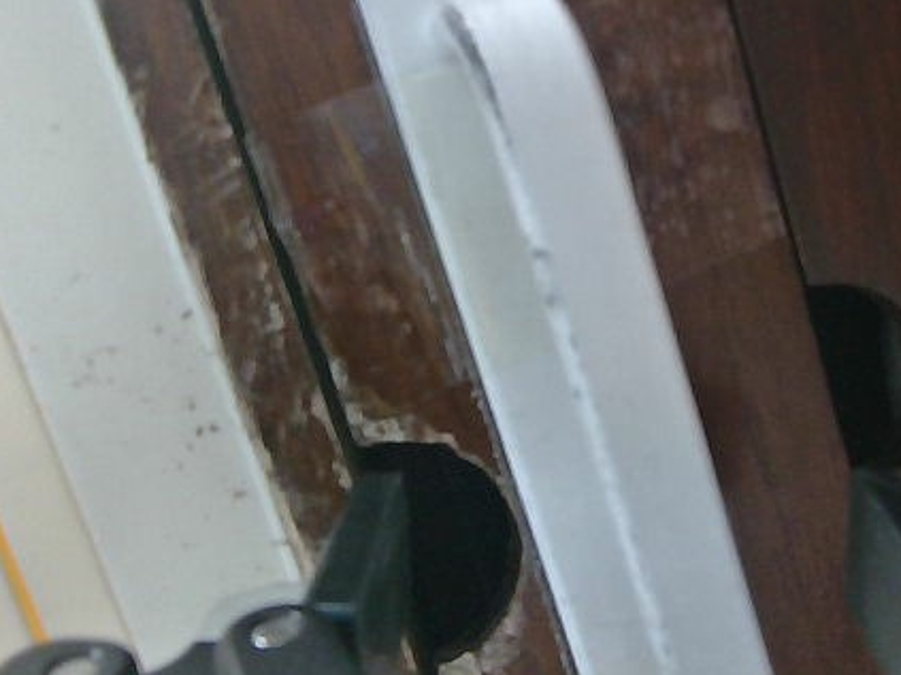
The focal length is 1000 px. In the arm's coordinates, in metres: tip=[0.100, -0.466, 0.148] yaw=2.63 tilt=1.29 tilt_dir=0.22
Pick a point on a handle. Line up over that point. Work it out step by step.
Handle: at (601, 443)
Going straight down, the gripper lands at: (758, 442)
Error right in the image ≈ 0.008 m, after correcting for the viewing angle (in raw pixels, the point is left of the landing spot)
Error up in the image ≈ 0.035 m
Image right, in the arm's axes = (cos(yaw), sin(yaw)) = (cos(2.63), sin(2.63)) = (-0.872, 0.490)
Image up, in the arm's axes = (-sin(yaw), cos(yaw)) = (-0.490, -0.872)
Move = error right × image right + error up × image up = 0.008 × (-0.872, 0.490) + 0.035 × (-0.490, -0.872) = (-0.024, -0.027) m
Target = tip + move = (0.100, -0.466) + (-0.024, -0.027) = (0.076, -0.493) m
Distance to move = √((-0.024)² + (-0.027)²) = 0.036 m
Lined up before the move (within 0.02 m)? 0.036 ≥ 0.02, so no
